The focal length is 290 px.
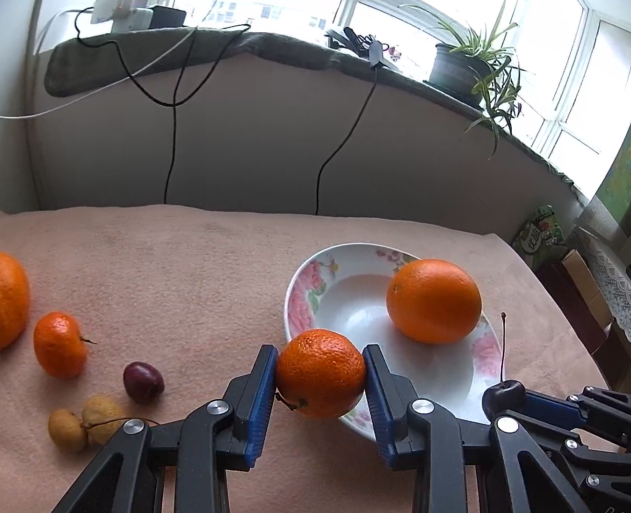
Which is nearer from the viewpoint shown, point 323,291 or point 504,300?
point 323,291

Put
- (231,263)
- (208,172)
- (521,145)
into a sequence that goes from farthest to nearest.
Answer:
(521,145)
(208,172)
(231,263)

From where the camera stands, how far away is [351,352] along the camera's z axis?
10.3 cm

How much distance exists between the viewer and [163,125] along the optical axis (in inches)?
12.72

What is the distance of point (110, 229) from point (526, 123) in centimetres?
212.7

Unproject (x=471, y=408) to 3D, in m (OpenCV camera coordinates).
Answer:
(0.107, 0.102, 0.155)

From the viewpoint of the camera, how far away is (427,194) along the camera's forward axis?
537mm

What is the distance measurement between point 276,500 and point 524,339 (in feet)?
0.99

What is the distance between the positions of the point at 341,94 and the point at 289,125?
8.9 cm

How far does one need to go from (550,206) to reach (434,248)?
67.1cm

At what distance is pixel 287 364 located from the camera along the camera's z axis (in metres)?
0.10

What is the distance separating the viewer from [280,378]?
100mm

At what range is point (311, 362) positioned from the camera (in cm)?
9.7

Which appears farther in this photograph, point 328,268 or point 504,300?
point 504,300

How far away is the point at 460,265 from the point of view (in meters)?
0.34

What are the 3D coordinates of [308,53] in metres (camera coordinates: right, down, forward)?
(-0.011, -0.278, 0.320)

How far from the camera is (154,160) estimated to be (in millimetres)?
349
